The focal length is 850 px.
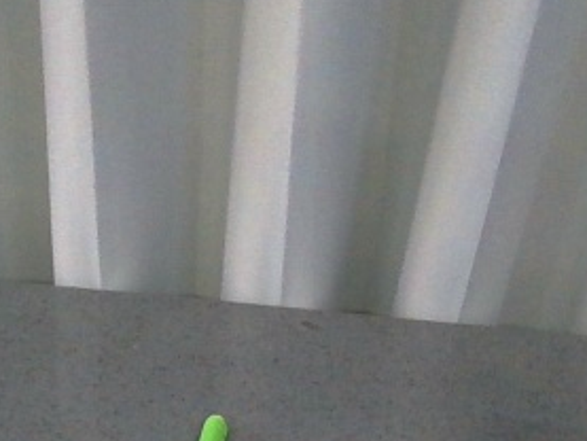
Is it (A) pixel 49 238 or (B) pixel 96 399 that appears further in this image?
(A) pixel 49 238

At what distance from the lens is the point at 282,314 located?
0.696 m

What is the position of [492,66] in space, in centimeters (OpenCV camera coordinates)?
(13.3, -10.2, 61.5)

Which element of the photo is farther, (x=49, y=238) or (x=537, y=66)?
(x=49, y=238)

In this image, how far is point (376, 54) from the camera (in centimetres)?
64.2

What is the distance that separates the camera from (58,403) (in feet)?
1.802

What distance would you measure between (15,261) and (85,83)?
20.0 centimetres

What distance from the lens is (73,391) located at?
1.852 ft

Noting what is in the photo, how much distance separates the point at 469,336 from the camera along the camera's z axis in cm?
69.9

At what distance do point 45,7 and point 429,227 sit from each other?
12.94 inches

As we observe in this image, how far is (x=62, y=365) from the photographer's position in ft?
1.947

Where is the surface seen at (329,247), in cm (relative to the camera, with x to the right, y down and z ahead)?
(2.8, 2.3, 69.9)

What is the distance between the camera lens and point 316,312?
2.315 ft

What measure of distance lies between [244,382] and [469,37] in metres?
0.284

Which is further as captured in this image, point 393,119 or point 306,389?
point 393,119

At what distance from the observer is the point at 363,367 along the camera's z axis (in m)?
0.637

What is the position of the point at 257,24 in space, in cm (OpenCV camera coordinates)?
(-2.7, -13.4, 61.1)

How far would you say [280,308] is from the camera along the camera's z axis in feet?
2.318

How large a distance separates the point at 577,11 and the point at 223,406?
356mm

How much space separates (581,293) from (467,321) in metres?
0.100

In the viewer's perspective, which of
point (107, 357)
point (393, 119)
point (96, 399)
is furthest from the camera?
point (393, 119)

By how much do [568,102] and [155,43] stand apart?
30.2cm

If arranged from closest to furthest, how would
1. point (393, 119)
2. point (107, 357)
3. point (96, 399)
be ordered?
point (96, 399) → point (107, 357) → point (393, 119)
